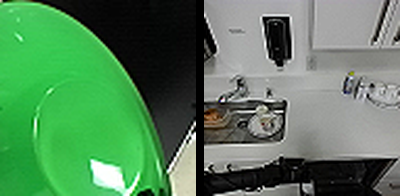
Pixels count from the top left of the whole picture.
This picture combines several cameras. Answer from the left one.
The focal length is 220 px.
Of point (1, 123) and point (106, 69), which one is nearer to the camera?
point (106, 69)

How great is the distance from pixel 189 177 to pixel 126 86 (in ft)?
2.256

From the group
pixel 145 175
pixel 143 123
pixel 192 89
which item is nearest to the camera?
pixel 143 123

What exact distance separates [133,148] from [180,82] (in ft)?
0.824

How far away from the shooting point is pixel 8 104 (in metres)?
0.191

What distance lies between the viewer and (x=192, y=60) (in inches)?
14.23

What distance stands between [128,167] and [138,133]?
30 millimetres

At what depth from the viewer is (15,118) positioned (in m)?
0.193

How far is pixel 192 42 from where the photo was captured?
1.186 ft

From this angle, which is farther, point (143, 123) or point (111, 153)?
point (111, 153)

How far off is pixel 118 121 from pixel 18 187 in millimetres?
103

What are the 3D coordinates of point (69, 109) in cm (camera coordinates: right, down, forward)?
(-2.2, 0.9, 18.0)

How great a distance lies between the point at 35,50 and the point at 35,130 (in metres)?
0.068

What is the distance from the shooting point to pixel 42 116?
190mm

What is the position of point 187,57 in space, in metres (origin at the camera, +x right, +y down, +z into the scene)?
(0.152, -0.069, 0.365)

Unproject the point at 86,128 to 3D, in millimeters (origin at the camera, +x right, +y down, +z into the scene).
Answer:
(-8, 24, 175)

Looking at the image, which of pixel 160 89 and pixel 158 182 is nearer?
pixel 158 182

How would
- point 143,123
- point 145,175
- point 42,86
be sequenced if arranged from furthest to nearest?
point 42,86, point 145,175, point 143,123

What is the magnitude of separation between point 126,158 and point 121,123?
0.026 metres

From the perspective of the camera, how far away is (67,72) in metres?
0.171

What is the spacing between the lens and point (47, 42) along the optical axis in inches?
6.27

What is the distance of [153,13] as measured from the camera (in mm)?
390

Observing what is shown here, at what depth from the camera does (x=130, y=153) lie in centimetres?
15.8
